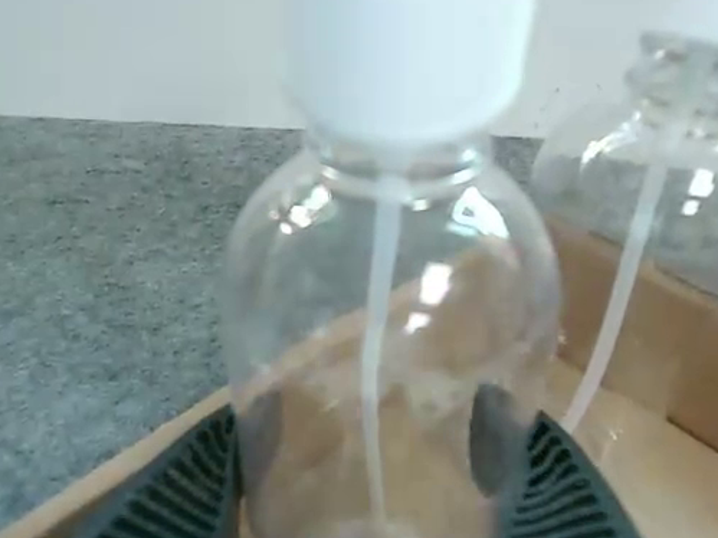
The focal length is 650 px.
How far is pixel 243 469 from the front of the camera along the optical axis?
0.111 m

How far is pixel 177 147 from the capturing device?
0.290 metres

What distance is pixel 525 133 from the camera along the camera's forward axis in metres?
0.309

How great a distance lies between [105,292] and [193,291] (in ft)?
0.095

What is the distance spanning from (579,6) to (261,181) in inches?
5.94

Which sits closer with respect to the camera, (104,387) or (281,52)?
(104,387)

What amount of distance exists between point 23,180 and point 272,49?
0.118m

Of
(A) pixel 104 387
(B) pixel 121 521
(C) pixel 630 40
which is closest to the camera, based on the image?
(B) pixel 121 521

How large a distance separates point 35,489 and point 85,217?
118mm

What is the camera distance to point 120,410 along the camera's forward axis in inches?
7.12

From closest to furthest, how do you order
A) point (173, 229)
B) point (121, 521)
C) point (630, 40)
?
point (121, 521) < point (173, 229) < point (630, 40)

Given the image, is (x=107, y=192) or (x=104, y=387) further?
(x=107, y=192)

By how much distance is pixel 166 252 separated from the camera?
235 millimetres

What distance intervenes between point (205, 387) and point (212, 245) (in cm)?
6.8

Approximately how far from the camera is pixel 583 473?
0.321 feet

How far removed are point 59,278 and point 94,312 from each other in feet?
0.076

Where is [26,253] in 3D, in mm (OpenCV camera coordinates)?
(-118, -5, 232)

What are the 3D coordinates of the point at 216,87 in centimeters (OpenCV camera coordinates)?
(-6.6, -8.4, 30.1)

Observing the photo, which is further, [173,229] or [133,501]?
[173,229]

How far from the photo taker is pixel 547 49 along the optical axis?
0.285 m

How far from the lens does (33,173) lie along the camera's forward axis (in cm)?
27.2

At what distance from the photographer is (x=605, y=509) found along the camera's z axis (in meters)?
0.090

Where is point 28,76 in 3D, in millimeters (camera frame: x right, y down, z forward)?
(-152, -88, 301)
